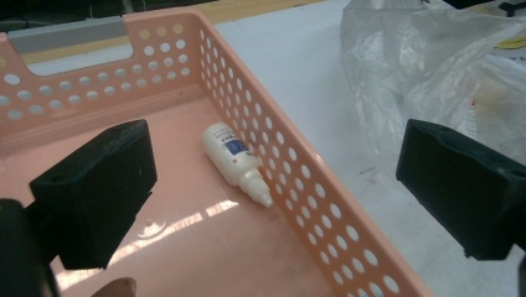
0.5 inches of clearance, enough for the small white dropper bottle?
no
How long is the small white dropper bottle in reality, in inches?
3.2
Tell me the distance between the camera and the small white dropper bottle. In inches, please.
8.4
